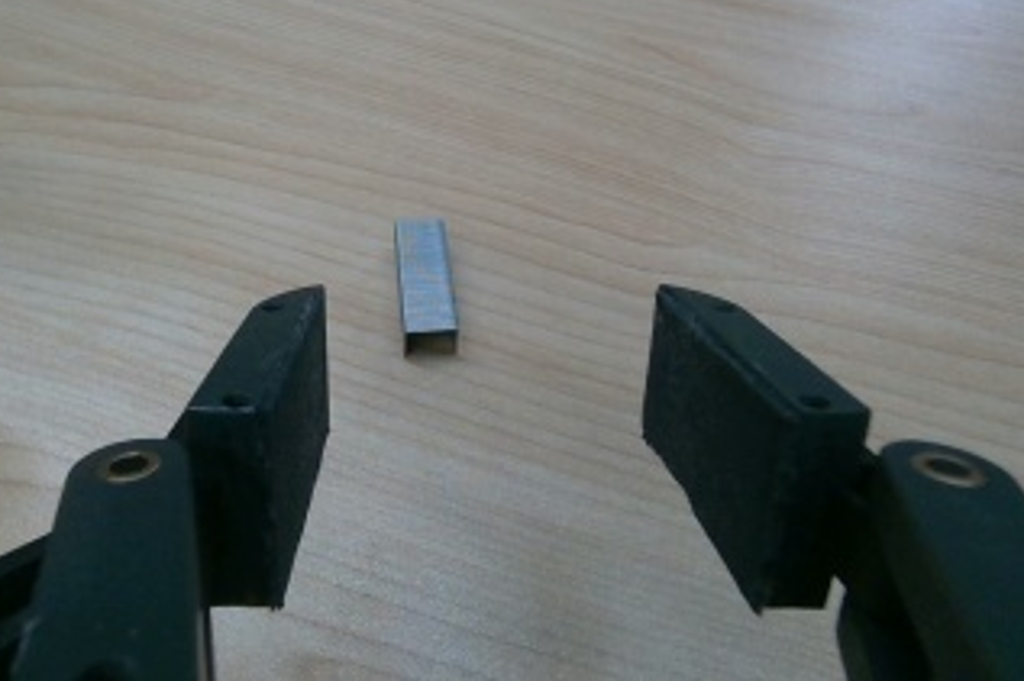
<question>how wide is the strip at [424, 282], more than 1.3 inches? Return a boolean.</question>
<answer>False</answer>
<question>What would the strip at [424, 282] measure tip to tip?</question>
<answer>3.5 centimeters.</answer>
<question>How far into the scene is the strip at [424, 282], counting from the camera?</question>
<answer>16.9 centimeters from the camera.</answer>
